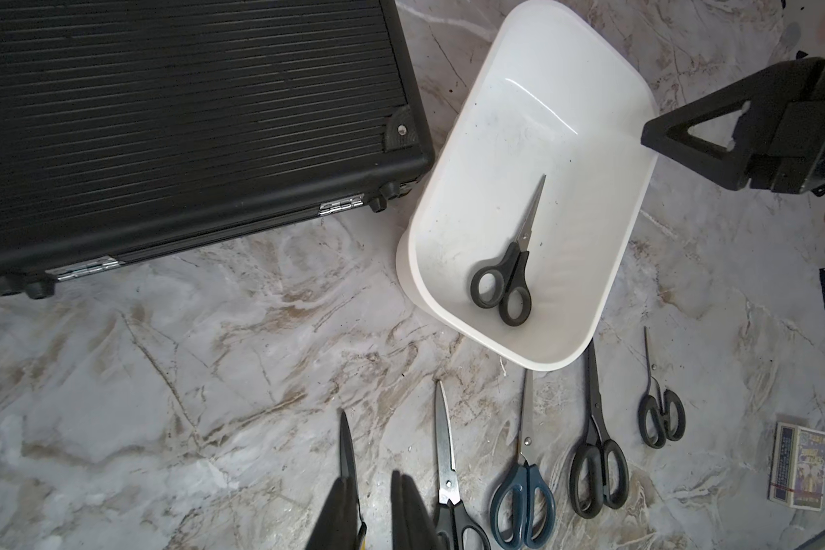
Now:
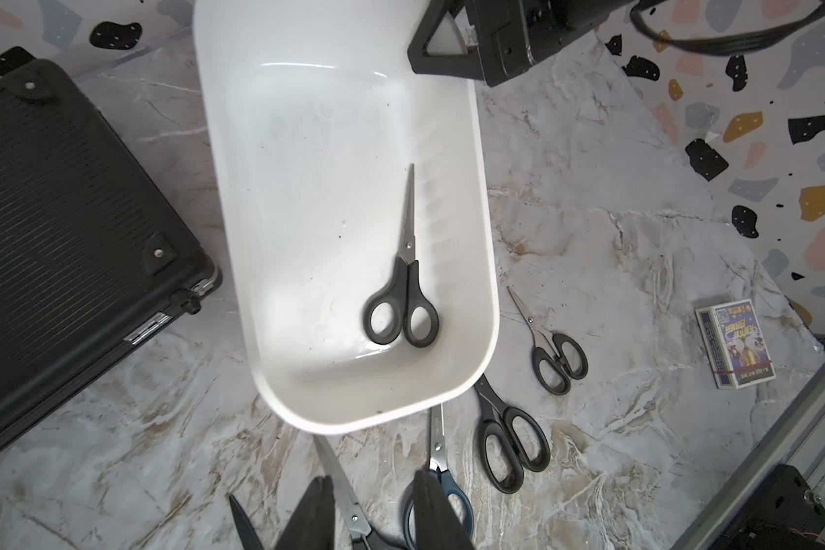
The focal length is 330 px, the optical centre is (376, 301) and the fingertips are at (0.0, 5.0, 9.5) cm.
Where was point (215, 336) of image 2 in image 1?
[378, 245]
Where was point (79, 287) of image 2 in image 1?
[313, 125]
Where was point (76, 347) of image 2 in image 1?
[287, 189]
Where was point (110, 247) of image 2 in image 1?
[358, 98]
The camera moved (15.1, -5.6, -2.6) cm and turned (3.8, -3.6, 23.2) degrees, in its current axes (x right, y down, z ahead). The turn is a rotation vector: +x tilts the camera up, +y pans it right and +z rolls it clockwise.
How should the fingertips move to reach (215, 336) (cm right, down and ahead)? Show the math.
In image 1: (378, 245)
Lens distortion: small
Corrected for the turn = (378, 245) rotated by (-3.8, 3.6, -23.2) degrees = (380, 266)
Shift in x = 380 - 215 = 165 px
Pixels from centre = 380 - 376 = 4 px
Depth = (focal length · move right - pixels from centre · move ahead) / shift = (330 · 15.1 - 4 · (-2.6)) / 165 = (4983 - (-10.4)) / 165 = 4993.4 / 165 = 30.3 cm
Right of the camera ≈ -14.7 cm
Down from the camera ≈ 3.0 cm
From the fingertips = (right, down, depth) - fingertips = (-14.7, 3.0, 30.3) - (0.0, 5.0, 9.5) = (-14.7, -2.0, 20.8) cm
Would closing now pinch that exact spot? no
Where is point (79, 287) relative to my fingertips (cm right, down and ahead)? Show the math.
In image 1: (313, 125)
Lens distortion: small
Corrected for the turn = (313, 125) rotated by (-3.8, 3.6, -23.2) degrees = (278, 187)
Shift in x = 278 - 79 = 199 px
Pixels from centre = 278 - 376 = -98 px
Depth = (focal length · move right - pixels from centre · move ahead) / shift = (330 · 15.1 - (-98) · (-2.6)) / 199 = (4983 - 254.8) / 199 = 4728.2 / 199 = 23.8 cm
Right of the camera = (x - centre x) · depth / focal length = (79 - 376) · 23.8 / 330 = -21.4 cm
Down from the camera = (y - centre y) · depth / focal length = (287 - 301) · 23.8 / 330 = -1.0 cm
From the fingertips = (right, down, depth) - fingertips = (-21.4, -1.0, 23.8) - (0.0, 5.0, 9.5) = (-21.4, -6.0, 14.3) cm
Would closing now pinch that exact spot? no
